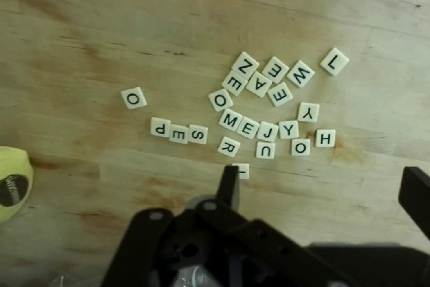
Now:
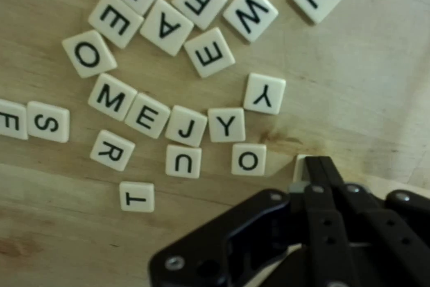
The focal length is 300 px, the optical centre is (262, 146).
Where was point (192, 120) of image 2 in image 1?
[271, 128]
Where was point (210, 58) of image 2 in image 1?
[280, 97]
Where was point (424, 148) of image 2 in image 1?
[400, 134]
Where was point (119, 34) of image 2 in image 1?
[236, 89]
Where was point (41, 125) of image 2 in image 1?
[195, 136]
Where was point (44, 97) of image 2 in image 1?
[196, 122]
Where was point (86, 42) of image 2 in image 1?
[220, 94]
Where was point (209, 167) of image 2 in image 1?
[279, 152]
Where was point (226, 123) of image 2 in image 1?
[288, 128]
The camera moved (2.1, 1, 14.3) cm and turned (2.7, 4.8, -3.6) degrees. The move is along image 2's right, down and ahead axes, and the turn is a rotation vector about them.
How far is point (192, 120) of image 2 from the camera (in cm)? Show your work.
Same point in image 1: (271, 128)
Lens distortion: small
Corrected for the turn = (271, 128) rotated by (-2.7, -4.8, 3.6) degrees = (247, 142)
Disparity in x = 247 - 192 = 55 px
Pixels from centre = 247 - 262 = -15 px
Depth = (focal length * move right - pixels from centre * move ahead) / disparity = (300 * 2.1 - (-15) * 14.3) / 55 = (630 - (-214.5)) / 55 = 844.5 / 55 = 15.4 cm
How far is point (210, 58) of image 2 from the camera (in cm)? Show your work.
Same point in image 1: (280, 97)
Lens distortion: small
Corrected for the turn = (280, 97) rotated by (-2.7, -4.8, 3.6) degrees = (257, 112)
Disparity in y = 112 - 58 = 54 px
Pixels from centre = 112 - 146 = -34 px
Depth = (focal length * move down - pixels from centre * move ahead) / disparity = (300 * 1 - (-34) * 14.3) / 54 = (300 - (-486.2)) / 54 = 786.2 / 54 = 14.6 cm
